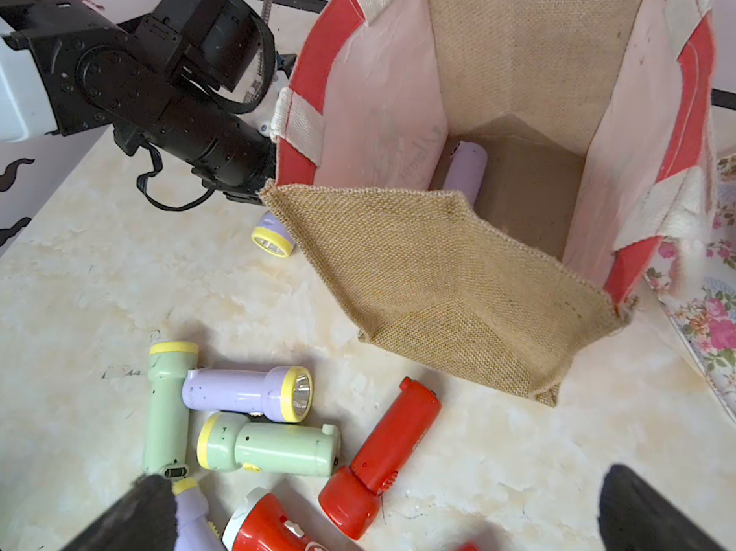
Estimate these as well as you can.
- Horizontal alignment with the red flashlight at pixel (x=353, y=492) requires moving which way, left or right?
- left
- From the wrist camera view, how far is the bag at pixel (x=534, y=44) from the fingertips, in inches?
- 13.4 in
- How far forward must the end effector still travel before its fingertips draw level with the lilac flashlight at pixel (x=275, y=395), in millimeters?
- 230 mm
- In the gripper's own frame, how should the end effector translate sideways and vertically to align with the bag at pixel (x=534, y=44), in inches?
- right by 4.5 in, up by 2.7 in
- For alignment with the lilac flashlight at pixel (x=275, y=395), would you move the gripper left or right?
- left
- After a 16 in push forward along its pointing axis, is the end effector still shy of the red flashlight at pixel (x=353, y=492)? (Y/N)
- N
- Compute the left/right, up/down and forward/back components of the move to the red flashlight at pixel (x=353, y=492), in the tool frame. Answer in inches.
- left by 1.1 in, down by 9.0 in, forward by 6.6 in
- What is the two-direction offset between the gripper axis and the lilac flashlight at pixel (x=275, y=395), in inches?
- left by 4.0 in, down by 7.6 in
